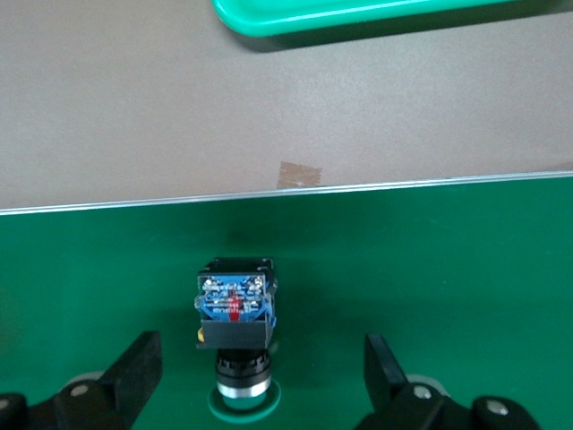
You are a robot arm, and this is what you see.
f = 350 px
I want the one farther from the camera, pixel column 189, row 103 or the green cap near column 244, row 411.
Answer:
Pixel column 189, row 103.
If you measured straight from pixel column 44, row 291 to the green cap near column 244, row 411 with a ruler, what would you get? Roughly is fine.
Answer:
14 centimeters.
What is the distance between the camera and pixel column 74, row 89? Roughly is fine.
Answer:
25 centimeters.
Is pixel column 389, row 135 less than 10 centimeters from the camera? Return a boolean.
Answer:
False
